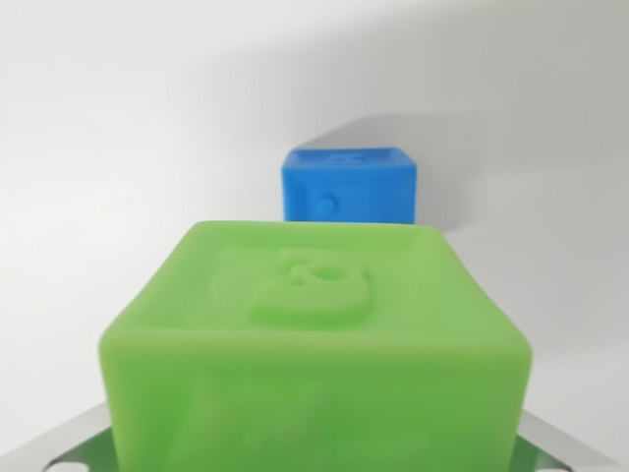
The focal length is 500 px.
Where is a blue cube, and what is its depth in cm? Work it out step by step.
Location: (357, 186)
Opposite edges: (283, 185), (415, 185)
Apparent size = 415 − 283 = 132 px
Physical size ≈ 5.2 cm
Distance from the camera = focal length × physical size ÷ apparent size = 500 × 5.2 ÷ 132 = 19.7 cm
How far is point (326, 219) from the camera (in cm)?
19.8
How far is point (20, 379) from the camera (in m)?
0.279
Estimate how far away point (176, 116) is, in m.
0.238
